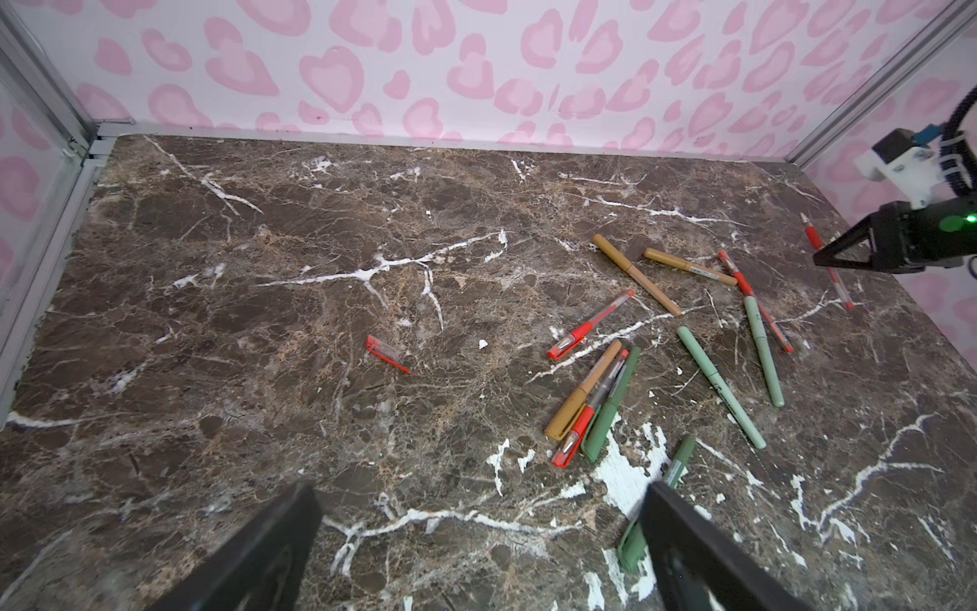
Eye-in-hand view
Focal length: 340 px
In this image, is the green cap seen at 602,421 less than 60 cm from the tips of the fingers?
Yes.
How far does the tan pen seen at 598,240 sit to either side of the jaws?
Something like 16.8 cm to the right.
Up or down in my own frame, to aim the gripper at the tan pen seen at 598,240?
To aim directly at the tan pen seen at 598,240, the end effector must shift, in its own frame, down.
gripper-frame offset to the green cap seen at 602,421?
Shift 12.6 cm to the right, 15.5 cm down and 18.7 cm forward.
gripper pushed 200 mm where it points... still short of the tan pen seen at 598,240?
Yes.
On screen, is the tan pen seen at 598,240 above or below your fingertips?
The tan pen seen at 598,240 appears above the fingertips in the picture.
